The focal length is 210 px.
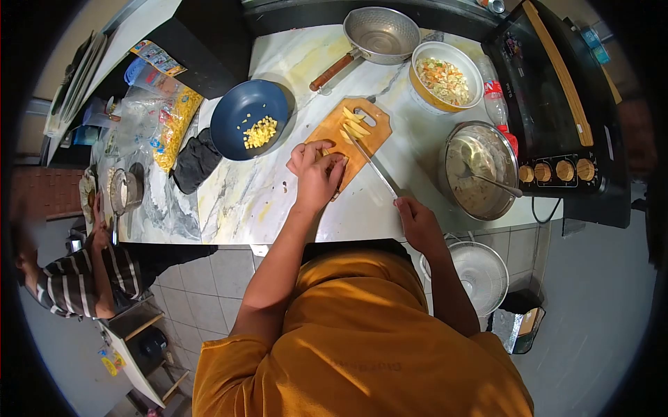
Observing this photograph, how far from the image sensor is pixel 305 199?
0.391 meters

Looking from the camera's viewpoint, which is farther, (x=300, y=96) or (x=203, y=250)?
(x=203, y=250)

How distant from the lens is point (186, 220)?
48.9 cm

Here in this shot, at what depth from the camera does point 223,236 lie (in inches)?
19.22

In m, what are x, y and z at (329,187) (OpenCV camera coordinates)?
(-0.015, -0.051, 0.397)

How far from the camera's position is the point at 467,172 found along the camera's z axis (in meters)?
0.433

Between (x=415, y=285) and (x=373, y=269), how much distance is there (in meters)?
0.112

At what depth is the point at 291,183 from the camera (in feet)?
1.543

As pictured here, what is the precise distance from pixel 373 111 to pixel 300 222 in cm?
29.1

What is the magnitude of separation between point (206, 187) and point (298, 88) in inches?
13.39

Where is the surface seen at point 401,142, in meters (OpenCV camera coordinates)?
(0.145, -0.165, 0.449)

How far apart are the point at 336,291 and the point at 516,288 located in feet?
6.541

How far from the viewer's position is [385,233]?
466 mm

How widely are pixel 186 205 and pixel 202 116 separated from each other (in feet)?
0.828

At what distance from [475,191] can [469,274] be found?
79.1 centimetres

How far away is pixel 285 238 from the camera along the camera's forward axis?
38.5cm

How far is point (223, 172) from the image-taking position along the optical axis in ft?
1.547

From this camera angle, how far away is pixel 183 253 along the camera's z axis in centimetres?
88.5

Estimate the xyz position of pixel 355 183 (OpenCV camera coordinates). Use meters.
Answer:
(0.041, -0.069, 0.466)
